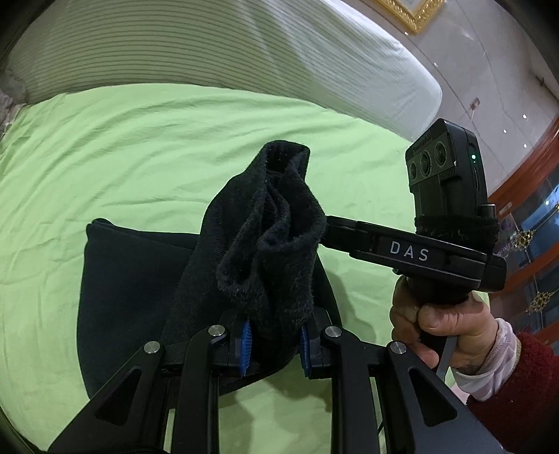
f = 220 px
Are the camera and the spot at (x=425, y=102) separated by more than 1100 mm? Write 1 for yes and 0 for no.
0

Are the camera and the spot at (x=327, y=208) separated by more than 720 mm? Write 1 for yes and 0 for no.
0

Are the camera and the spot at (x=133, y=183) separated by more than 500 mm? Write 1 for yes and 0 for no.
0

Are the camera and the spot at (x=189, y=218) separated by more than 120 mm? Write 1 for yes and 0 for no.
1

